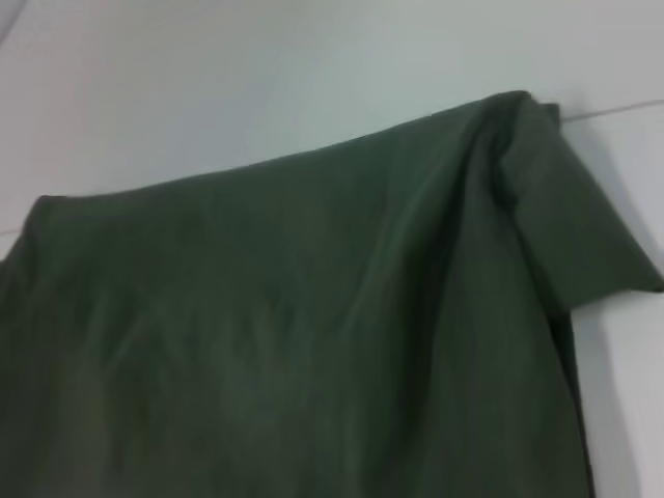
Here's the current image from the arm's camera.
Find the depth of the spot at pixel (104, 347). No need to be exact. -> 18 inches
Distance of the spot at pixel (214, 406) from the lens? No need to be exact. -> 15 inches
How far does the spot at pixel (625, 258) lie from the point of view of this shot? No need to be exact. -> 12 inches
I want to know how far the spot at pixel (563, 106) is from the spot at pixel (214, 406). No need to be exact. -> 11 inches
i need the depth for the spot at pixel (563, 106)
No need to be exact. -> 15 inches
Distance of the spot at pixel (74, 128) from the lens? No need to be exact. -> 27 inches
